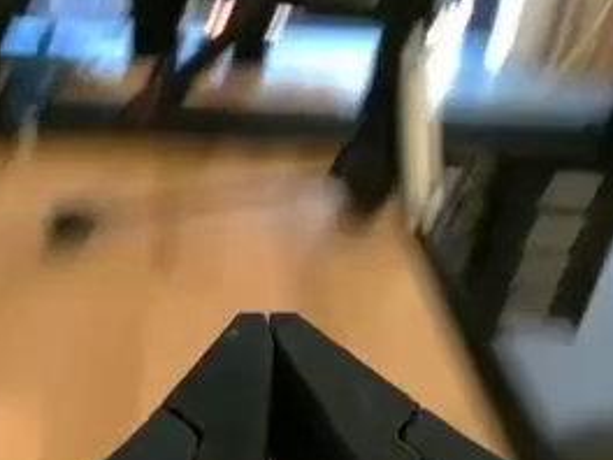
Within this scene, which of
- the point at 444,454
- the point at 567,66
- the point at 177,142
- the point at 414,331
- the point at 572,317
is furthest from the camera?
the point at 567,66

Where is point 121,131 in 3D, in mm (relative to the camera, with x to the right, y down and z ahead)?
(-163, -87, 644)

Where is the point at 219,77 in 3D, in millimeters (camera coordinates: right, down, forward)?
(-91, -156, 763)

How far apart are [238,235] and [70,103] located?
0.735ft

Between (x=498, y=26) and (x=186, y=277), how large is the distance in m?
3.273

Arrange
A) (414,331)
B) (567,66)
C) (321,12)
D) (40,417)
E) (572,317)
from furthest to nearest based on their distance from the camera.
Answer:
(567,66) > (321,12) > (572,317) > (414,331) > (40,417)

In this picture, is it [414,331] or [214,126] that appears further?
[214,126]

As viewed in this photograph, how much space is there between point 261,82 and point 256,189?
190mm

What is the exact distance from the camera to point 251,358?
0.290ft

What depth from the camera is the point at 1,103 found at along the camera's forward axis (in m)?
0.623

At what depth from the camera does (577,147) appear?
715 millimetres

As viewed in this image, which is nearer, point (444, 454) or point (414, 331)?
point (444, 454)

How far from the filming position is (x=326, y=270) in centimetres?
53.3

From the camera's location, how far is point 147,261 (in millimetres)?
509

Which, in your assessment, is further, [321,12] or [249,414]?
[321,12]

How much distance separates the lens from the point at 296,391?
84 mm

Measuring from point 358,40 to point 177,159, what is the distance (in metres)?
0.373

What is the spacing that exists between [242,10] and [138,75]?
0.190 metres

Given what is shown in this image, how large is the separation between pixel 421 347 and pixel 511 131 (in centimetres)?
31.4

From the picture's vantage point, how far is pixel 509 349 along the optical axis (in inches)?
19.01

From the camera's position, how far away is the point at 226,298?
48.7 cm

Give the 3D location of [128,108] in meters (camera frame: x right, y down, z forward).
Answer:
(-0.156, -0.106, 0.640)

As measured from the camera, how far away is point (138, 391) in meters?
0.407
